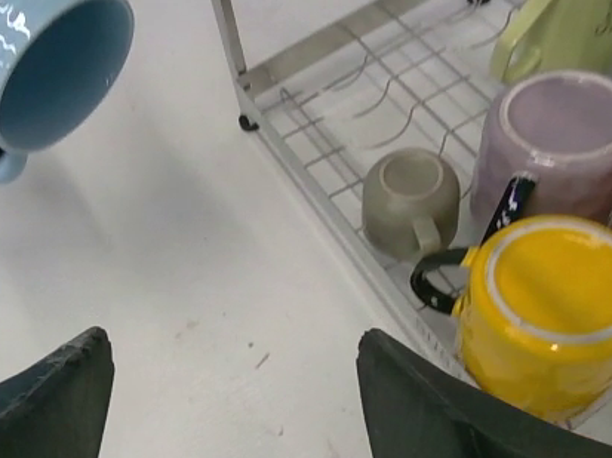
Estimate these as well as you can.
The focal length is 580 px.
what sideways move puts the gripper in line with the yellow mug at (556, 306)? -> Roughly 15.0 cm to the right for the yellow mug at (556, 306).
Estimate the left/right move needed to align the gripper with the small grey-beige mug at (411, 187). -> Should be 10.9 cm to the right.
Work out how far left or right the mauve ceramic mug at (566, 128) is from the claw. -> For the mauve ceramic mug at (566, 128): 18.2 cm to the right.
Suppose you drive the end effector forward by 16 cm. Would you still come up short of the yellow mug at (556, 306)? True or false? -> False.
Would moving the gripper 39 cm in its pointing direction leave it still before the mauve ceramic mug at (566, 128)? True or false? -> False.
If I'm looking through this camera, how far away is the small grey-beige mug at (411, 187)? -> 36.4 cm or so.
